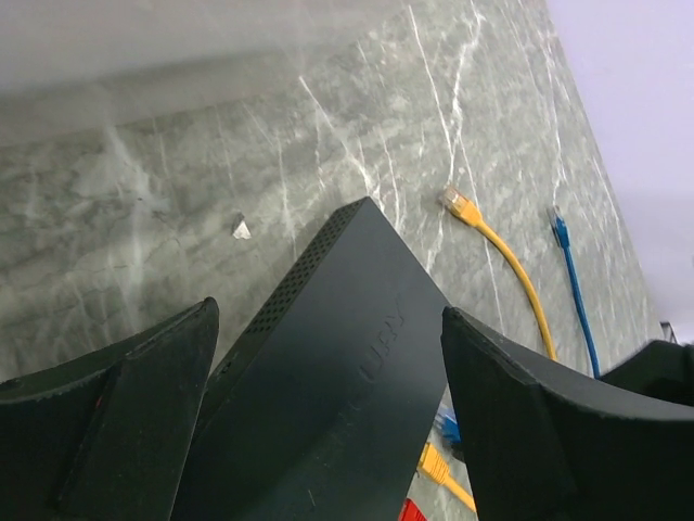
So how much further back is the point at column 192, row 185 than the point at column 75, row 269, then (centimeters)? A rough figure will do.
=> 3 cm behind.
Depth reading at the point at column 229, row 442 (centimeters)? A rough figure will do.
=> Estimated at 14 cm.
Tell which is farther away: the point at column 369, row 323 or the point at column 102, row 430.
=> the point at column 369, row 323
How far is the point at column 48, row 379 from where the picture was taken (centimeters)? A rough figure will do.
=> Looks like 8 cm.
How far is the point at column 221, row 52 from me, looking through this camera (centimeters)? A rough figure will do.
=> Depth: 12 cm.
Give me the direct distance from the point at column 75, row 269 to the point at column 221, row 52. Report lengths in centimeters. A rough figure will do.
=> I'd say 9 cm.
